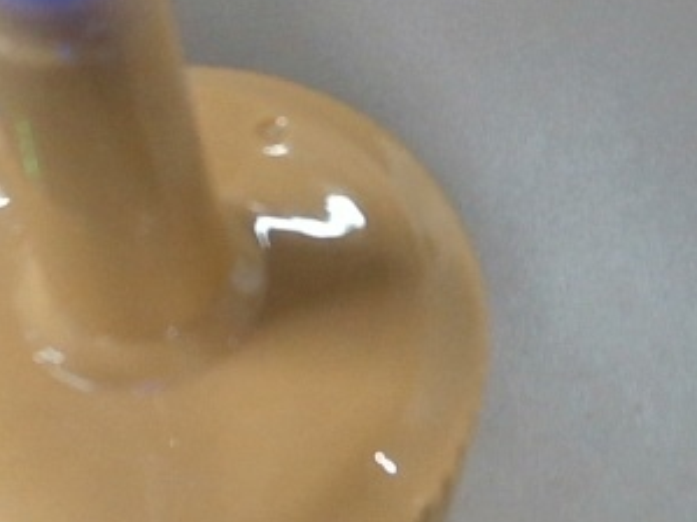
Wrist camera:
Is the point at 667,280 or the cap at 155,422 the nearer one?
The cap at 155,422

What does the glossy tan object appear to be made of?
It appears to be made of smooth, shiny plastic or glass.

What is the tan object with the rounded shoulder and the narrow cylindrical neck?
It appears to be a bottle.

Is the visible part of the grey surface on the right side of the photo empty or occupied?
Empty

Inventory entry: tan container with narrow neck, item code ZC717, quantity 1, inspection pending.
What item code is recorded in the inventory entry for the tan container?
ZC717

